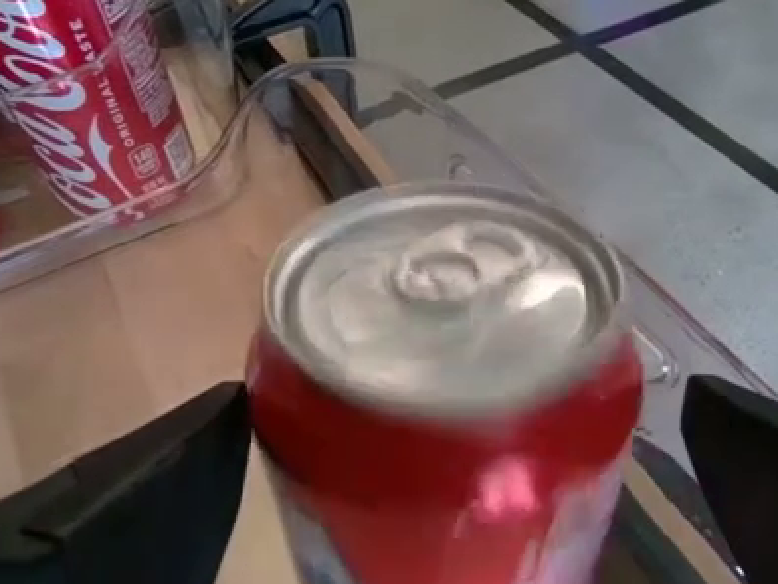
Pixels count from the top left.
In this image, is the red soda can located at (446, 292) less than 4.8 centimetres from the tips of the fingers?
Yes.
